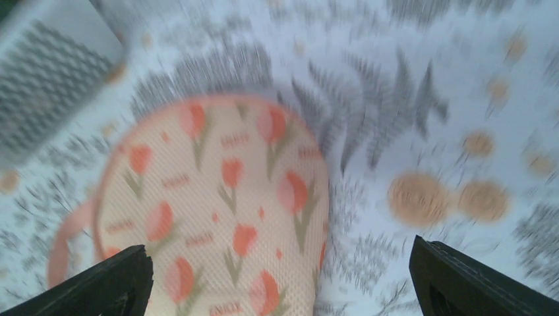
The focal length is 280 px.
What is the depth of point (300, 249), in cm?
19.4
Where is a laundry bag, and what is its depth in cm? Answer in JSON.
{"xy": [212, 193], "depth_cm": 21.4}
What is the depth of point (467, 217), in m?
0.191
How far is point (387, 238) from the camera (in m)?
0.202
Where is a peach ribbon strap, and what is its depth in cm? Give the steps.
Pixel: (78, 220)
Edges: (47, 283), (87, 201)
Span in pixels = sqrt((87 - 47)^2 + (283 - 201)^2) = 91 px
Physical span ≈ 8.6 cm
Distance from the camera = focal length * physical span / span in pixels = 280 * 8.6 / 91 = 26.5 cm
